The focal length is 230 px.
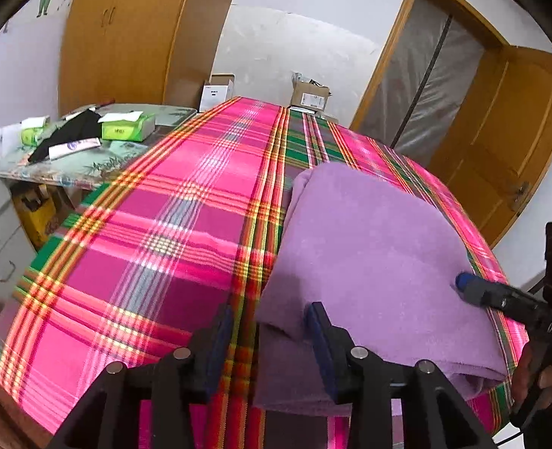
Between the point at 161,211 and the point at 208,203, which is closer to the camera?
the point at 161,211

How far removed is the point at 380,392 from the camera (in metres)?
0.050

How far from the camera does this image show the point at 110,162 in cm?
41.0

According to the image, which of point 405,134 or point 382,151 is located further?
point 405,134

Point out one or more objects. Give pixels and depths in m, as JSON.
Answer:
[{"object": "purple garment", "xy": [367, 254], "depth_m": 0.173}, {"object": "bare plaid bedcover", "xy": [151, 231], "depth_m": 0.159}, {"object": "side table", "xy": [83, 163], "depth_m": 0.383}]

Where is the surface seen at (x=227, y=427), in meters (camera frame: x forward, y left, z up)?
(0.080, 0.024, -0.099)

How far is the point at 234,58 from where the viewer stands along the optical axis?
3.790 feet

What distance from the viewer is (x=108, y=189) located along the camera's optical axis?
180mm

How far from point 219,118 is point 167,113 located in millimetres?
451

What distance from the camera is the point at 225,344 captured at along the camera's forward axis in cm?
8.8

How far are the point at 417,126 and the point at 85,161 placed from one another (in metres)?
1.984

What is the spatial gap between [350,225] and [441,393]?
0.492 feet

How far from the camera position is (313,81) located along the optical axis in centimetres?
119.5

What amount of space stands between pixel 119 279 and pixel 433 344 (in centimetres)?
22.1

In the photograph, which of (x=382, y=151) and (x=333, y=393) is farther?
(x=382, y=151)

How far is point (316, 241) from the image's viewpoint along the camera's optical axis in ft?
0.554

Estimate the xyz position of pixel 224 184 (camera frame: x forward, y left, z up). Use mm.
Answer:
(234, 52, 42)

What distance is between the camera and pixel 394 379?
0.060m
